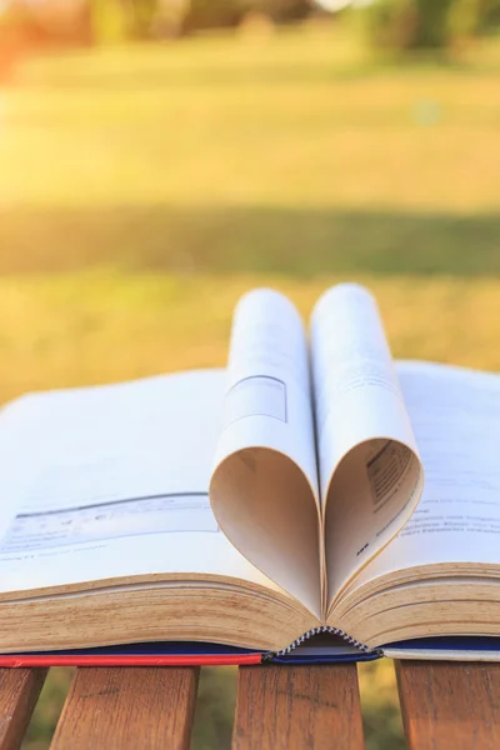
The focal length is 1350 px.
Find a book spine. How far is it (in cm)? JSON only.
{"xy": [319, 633], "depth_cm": 61.4}
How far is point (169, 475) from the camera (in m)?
0.70
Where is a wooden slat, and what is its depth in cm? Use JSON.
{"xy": [298, 708], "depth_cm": 58.0}
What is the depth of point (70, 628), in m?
0.61
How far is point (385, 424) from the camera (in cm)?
59.0
